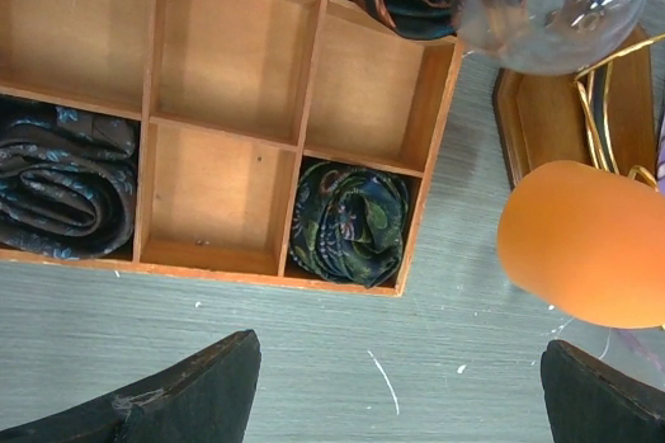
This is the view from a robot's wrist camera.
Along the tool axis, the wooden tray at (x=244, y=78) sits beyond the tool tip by 22 centimetres.
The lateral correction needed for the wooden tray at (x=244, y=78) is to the left.
